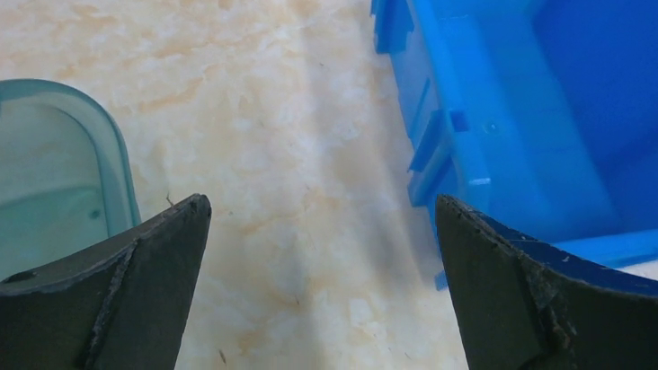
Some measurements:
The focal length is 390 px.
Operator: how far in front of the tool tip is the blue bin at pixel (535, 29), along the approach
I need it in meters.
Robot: Something like 0.213 m.
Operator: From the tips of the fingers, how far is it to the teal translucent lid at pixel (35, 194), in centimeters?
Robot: Close to 24.9 cm.
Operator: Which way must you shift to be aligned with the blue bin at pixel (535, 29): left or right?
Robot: The answer is right.
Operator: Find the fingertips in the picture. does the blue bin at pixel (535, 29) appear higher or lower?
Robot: In the picture, the blue bin at pixel (535, 29) appears higher than the fingertips.
